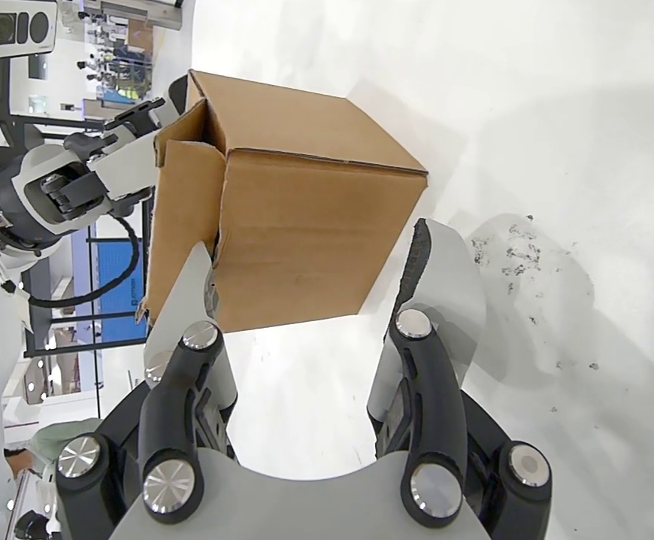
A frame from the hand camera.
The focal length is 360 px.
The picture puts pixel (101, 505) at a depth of 6.3 cm.
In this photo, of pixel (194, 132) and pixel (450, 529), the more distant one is pixel (194, 132).
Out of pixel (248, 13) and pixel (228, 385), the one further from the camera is pixel (248, 13).
